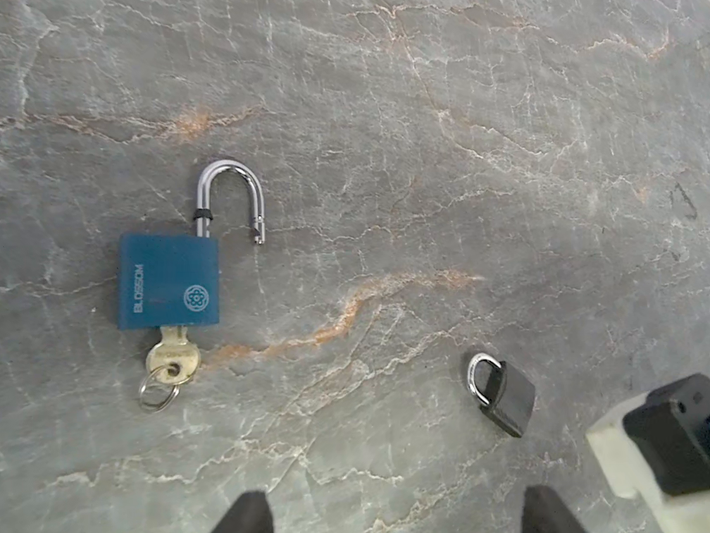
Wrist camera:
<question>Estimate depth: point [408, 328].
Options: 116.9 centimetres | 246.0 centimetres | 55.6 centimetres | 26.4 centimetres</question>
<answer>26.4 centimetres</answer>
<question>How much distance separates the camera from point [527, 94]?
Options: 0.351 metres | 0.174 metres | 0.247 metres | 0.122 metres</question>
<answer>0.351 metres</answer>
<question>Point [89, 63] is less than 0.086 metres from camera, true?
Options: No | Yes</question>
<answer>No</answer>
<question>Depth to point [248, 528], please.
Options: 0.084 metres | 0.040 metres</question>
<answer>0.084 metres</answer>
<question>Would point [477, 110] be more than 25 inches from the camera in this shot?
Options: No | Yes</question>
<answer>No</answer>
